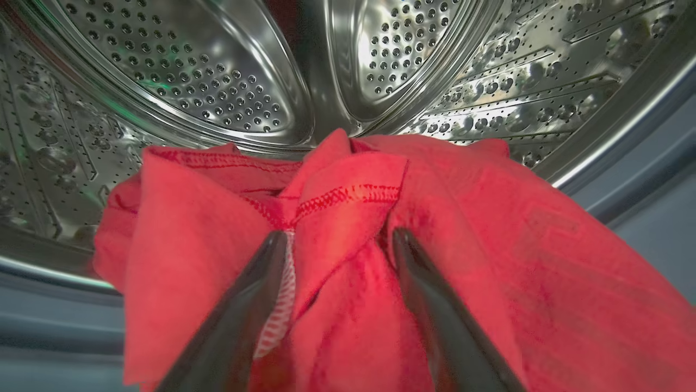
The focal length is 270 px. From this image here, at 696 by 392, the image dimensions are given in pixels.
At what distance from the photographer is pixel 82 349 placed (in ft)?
0.353

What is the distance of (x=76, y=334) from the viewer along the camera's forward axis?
108 millimetres

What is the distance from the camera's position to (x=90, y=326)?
0.110 meters

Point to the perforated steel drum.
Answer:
[218,87]
